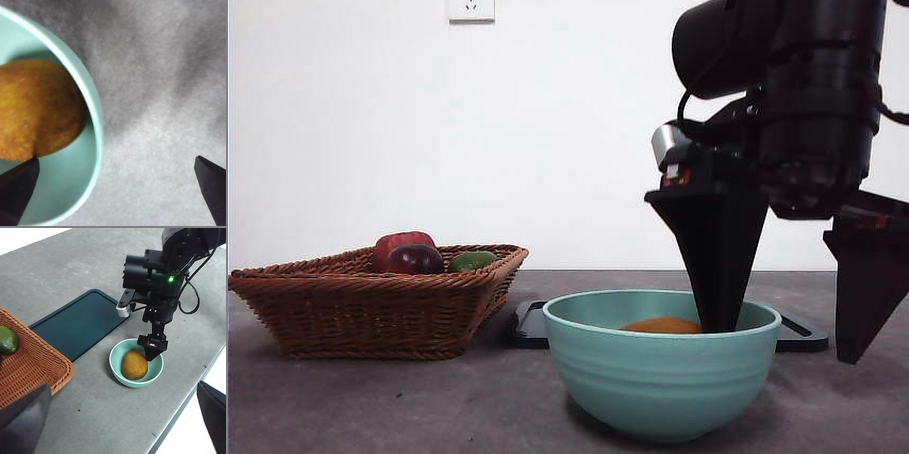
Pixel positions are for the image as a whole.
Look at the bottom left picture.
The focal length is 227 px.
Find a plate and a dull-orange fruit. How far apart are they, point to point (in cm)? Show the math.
Plate: at (78, 320), depth ≈ 63.3 cm
Dull-orange fruit: at (135, 365), depth ≈ 50.5 cm
Offset across the image ≈ 18.5 cm
Depth offset = 63.3 − 50.5 = 12.8 cm
Straight-line distance = √(offset across the image² + depth offset²) = √(18.5² + 12.8²) = 22.5 cm
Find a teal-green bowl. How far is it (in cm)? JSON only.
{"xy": [117, 369], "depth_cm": 52.7}
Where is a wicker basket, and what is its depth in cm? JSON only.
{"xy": [16, 375], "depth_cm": 50.1}
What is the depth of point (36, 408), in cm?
10.4
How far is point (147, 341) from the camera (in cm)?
49.1
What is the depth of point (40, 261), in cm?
80.8
